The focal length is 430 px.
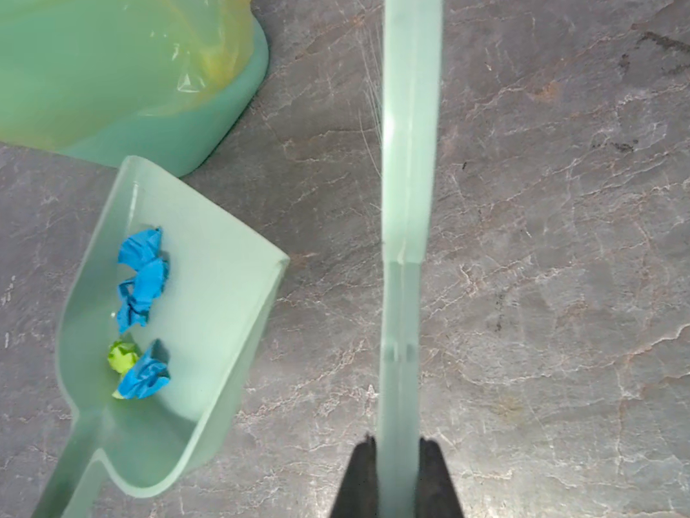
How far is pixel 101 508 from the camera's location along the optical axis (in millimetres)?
472

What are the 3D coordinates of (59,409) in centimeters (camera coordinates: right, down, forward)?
(-30.2, 14.7, 51.9)

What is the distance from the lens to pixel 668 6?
26.1cm

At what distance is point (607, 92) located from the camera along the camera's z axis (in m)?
0.276

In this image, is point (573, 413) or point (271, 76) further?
point (271, 76)

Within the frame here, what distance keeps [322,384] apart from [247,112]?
0.253 metres

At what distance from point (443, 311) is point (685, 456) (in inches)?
6.46

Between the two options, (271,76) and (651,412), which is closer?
(651,412)

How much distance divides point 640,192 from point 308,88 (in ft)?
0.938

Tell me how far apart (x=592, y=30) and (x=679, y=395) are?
235mm

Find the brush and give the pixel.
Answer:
[410,116]

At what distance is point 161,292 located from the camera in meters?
0.273

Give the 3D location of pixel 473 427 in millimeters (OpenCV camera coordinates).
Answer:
(91, 108, 304)

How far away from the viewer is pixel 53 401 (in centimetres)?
52.5

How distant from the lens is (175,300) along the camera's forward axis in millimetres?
267

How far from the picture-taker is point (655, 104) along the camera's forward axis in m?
0.262

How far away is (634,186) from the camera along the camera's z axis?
10.42 inches

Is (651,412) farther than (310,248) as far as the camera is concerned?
No
